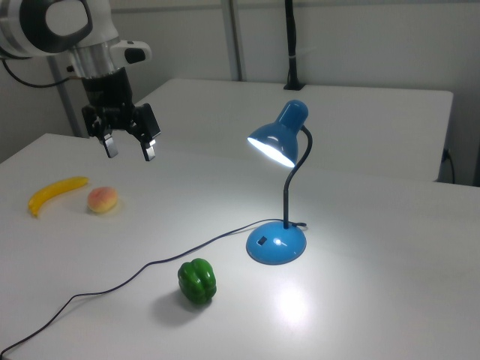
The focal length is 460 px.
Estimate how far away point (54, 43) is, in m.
0.639
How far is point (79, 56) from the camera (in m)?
0.721
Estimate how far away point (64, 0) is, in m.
0.635
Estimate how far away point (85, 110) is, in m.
0.827
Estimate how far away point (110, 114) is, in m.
0.804
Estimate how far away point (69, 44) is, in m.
0.665
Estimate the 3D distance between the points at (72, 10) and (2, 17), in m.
0.092
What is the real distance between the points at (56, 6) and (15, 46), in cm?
8.4
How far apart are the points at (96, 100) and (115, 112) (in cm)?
4.3
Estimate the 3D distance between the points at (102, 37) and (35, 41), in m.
0.117
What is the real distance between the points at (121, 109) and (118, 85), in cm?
4.3
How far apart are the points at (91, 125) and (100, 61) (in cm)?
15.3
